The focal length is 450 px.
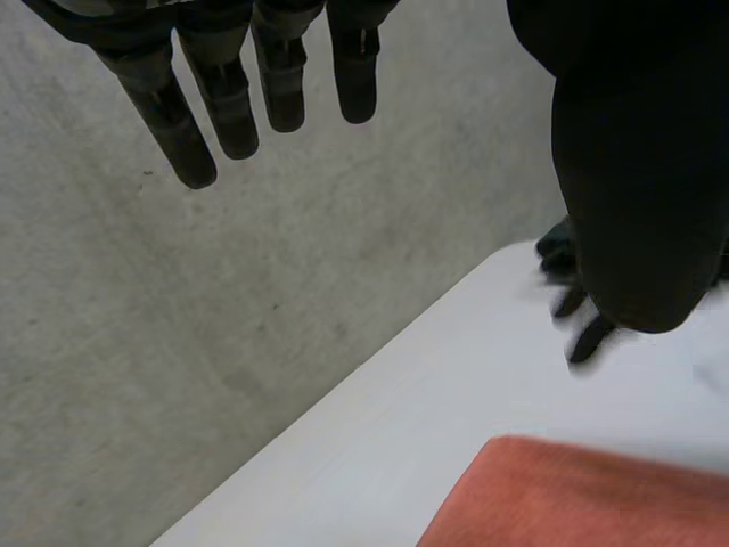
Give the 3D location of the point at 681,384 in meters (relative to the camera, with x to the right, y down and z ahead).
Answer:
(0.261, 0.089, 0.366)

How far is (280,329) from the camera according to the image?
2.314 feet

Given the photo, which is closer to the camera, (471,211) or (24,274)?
(24,274)

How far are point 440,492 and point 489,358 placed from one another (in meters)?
0.210

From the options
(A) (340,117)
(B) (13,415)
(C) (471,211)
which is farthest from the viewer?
(C) (471,211)

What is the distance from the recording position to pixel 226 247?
0.671 m

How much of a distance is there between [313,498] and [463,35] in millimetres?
984

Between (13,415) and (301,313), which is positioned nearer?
(13,415)

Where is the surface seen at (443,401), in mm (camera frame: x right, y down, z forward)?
(92, 146, 524)

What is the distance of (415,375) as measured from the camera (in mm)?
627

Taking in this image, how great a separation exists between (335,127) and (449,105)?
0.301m

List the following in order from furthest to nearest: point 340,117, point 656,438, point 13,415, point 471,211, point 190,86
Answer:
point 471,211 → point 340,117 → point 190,86 → point 13,415 → point 656,438

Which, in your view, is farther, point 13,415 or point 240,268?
point 240,268

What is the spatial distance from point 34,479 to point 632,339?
0.688 metres

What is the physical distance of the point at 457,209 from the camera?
94.1 cm

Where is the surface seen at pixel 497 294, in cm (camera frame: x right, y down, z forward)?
(21.9, 2.9, 74.3)

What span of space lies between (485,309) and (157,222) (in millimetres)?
506

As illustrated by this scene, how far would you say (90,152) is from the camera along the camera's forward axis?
0.588 meters

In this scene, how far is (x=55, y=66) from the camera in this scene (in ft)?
1.888

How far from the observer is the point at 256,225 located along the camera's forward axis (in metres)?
0.702

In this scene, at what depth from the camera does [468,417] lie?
472mm

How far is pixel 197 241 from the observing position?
651 mm

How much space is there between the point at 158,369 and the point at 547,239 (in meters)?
0.585
